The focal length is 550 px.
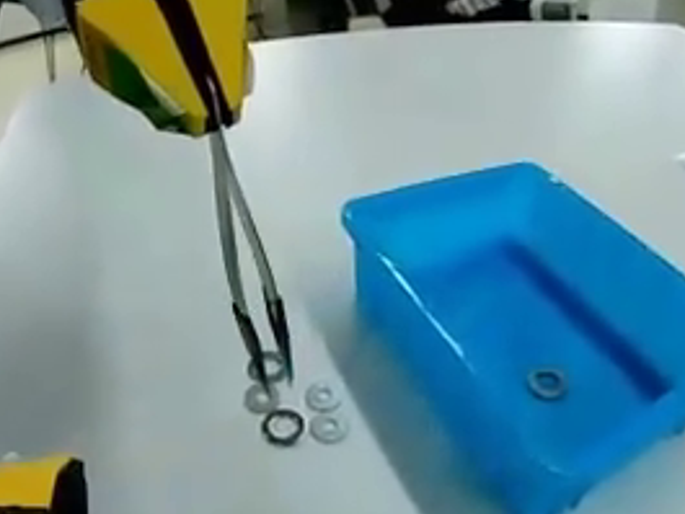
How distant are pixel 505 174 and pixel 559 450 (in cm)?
15.5

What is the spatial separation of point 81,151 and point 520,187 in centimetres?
36.2

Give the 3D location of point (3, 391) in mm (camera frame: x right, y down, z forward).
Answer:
(-171, 69, 231)

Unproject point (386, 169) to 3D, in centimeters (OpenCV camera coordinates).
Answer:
(3.2, -6.4, 39.6)

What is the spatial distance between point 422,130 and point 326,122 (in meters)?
0.083

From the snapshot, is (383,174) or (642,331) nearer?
(642,331)

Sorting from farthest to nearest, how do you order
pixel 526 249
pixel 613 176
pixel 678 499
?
pixel 613 176 > pixel 526 249 > pixel 678 499

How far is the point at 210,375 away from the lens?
24.5 cm

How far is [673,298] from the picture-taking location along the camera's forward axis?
21.6 cm

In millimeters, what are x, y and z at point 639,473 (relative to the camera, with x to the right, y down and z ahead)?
(121, 94, 192)

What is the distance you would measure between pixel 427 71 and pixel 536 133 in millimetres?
175

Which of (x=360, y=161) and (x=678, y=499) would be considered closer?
(x=678, y=499)

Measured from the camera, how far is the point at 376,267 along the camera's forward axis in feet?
0.796

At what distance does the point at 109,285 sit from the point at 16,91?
3146mm

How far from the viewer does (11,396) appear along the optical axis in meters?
0.229

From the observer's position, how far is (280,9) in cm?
257.6

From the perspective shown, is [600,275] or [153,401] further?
[600,275]

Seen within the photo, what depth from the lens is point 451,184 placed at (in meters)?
0.280

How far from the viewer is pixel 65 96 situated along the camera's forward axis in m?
0.543

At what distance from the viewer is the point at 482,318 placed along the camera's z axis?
26.9 centimetres

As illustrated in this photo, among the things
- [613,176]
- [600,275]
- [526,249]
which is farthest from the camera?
[613,176]

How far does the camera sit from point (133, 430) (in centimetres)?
21.9

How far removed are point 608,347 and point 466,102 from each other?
321mm
